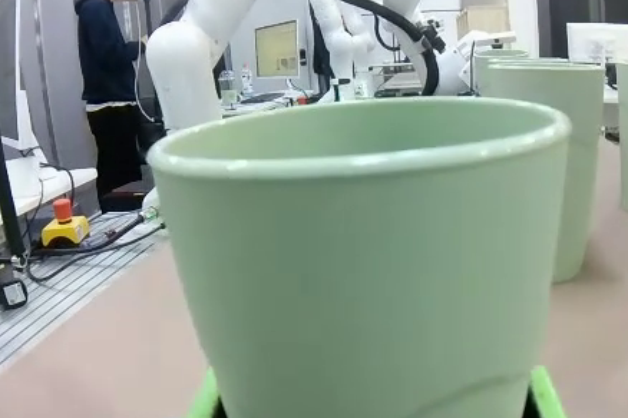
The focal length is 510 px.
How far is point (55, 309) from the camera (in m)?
0.706
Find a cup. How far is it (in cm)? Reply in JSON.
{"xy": [374, 351], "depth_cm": 7.0}
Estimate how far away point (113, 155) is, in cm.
273.1
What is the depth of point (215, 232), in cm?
6.8
